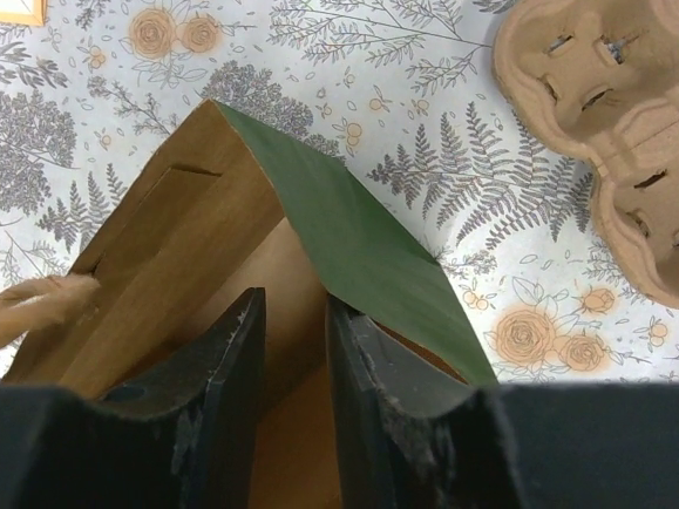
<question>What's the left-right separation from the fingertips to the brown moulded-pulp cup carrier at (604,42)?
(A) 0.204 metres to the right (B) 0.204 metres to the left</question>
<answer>A</answer>
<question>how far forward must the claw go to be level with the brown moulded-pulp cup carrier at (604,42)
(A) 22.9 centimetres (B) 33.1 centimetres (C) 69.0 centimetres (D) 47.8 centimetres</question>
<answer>A</answer>
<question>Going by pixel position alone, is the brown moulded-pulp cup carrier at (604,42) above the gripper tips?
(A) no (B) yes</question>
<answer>B</answer>
